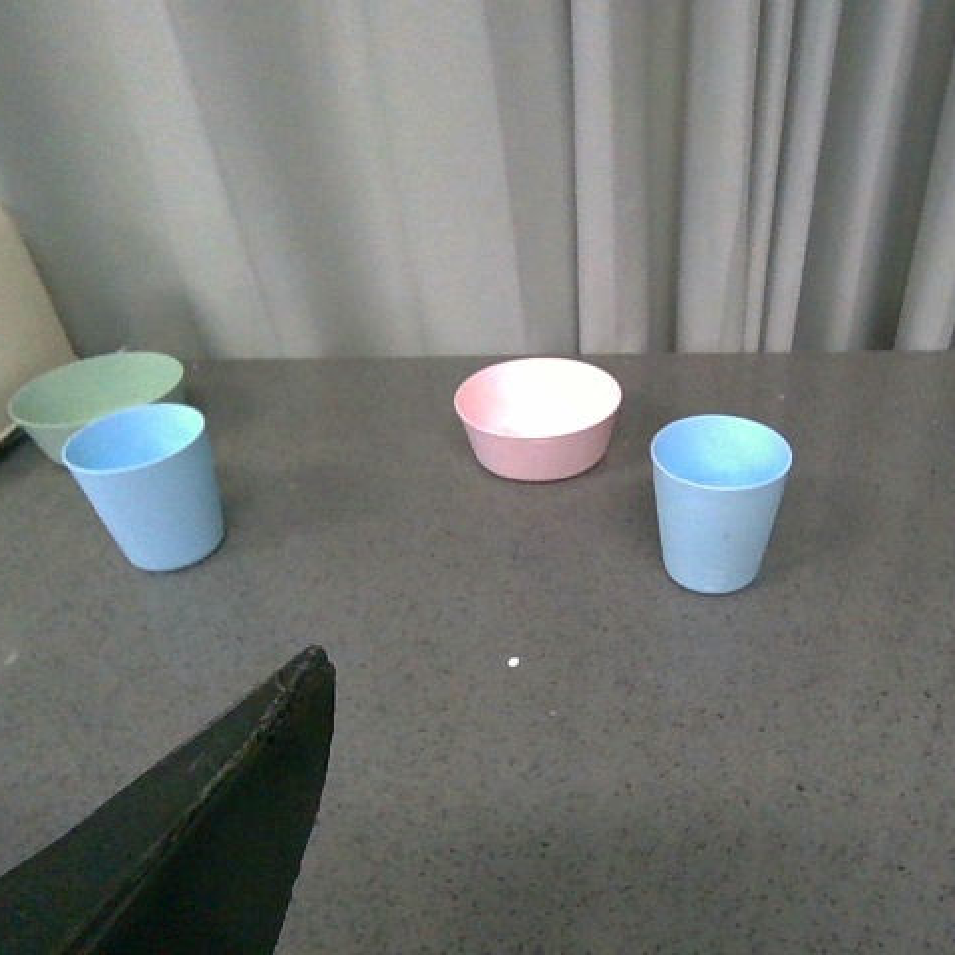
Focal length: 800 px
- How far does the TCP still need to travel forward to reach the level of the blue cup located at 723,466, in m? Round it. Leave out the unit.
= 0.35
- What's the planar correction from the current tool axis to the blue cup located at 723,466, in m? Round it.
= right by 0.07 and down by 0.16
